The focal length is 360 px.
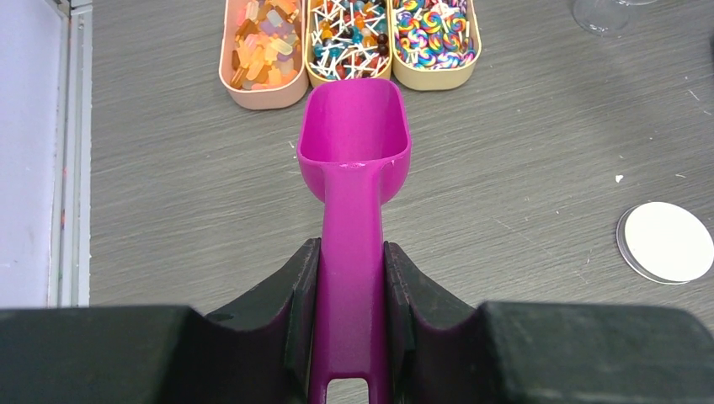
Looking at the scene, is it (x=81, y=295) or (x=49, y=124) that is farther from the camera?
(x=49, y=124)

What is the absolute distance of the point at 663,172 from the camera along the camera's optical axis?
39.5 centimetres

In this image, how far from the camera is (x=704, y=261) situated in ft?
1.146

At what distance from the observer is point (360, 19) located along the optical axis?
46.6 centimetres

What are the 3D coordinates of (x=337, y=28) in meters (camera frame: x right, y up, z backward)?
(-0.025, 0.226, -0.465)

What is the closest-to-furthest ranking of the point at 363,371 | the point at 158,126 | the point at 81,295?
1. the point at 363,371
2. the point at 81,295
3. the point at 158,126

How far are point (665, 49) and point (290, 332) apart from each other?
59.2 cm

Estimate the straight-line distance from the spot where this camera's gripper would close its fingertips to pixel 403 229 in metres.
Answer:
0.245

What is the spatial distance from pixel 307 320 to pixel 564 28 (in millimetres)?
540

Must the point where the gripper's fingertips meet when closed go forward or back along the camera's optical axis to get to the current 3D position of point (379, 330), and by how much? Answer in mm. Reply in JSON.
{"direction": "back", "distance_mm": 46}

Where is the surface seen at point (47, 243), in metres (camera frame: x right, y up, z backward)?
(-0.380, -0.048, -0.442)

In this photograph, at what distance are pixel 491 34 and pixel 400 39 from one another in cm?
12.7

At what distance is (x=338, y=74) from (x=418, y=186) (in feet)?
0.549

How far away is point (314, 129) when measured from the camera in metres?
0.217

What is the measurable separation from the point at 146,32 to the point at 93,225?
0.285m

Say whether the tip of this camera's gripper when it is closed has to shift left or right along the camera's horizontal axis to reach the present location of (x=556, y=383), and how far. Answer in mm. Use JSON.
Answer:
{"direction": "right", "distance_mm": 19}

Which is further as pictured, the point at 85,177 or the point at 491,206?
the point at 85,177

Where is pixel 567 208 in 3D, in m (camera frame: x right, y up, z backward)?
(0.226, -0.004, -0.387)

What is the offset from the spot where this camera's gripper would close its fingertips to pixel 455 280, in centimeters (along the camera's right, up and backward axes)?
(10.2, -5.9, -21.8)

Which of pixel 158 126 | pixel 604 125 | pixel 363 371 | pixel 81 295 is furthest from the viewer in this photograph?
pixel 158 126

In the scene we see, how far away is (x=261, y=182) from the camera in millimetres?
418

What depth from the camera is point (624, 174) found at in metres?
0.397

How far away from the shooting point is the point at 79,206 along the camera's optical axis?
420 millimetres

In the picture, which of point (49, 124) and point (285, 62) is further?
point (49, 124)

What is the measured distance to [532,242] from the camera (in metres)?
0.377

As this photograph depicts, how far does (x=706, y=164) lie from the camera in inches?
15.58

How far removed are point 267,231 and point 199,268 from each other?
8.1cm
